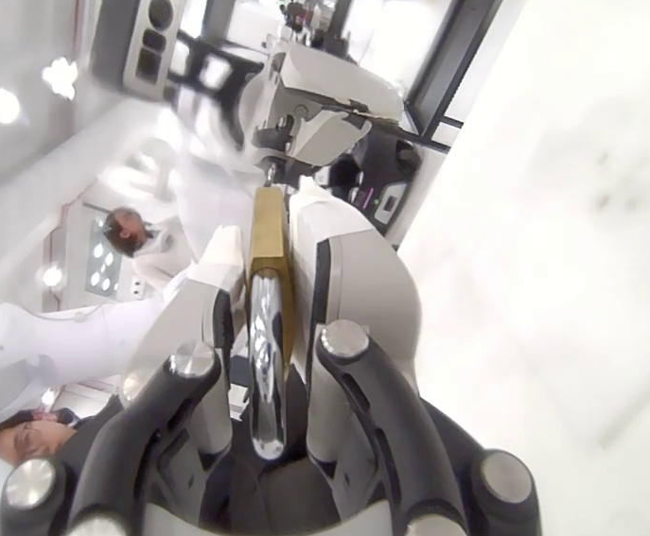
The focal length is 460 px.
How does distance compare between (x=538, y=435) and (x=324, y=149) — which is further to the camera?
(x=538, y=435)

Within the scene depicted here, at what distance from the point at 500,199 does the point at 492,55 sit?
84.0 cm

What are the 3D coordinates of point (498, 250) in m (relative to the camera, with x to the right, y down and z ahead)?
(0.150, -0.015, 0.410)

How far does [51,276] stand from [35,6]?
8.828 ft

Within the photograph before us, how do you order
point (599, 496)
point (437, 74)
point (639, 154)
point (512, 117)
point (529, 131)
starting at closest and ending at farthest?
point (599, 496)
point (639, 154)
point (529, 131)
point (512, 117)
point (437, 74)

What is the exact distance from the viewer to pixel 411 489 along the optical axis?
0.223ft

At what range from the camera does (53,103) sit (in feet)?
14.34

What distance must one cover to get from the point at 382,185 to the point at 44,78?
12.538 ft

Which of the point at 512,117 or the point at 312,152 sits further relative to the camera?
the point at 512,117

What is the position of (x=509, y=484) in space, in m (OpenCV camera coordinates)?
(0.029, 0.034, 0.075)

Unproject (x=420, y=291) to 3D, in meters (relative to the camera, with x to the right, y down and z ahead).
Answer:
(0.110, 0.029, 0.547)

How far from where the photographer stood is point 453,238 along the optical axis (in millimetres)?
503

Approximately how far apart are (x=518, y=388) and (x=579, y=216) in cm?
12.6

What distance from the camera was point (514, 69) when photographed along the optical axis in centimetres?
47.6

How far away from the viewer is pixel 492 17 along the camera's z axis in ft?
3.44

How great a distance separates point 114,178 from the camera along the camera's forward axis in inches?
201.64

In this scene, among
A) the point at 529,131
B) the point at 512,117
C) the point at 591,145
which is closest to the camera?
the point at 591,145

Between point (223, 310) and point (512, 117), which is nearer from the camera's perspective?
point (223, 310)

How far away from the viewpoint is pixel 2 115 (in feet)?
12.45

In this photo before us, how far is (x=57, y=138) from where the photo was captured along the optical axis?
4.65 meters

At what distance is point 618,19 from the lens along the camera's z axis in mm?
335

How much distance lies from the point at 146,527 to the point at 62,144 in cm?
556.7

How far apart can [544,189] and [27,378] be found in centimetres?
56.3
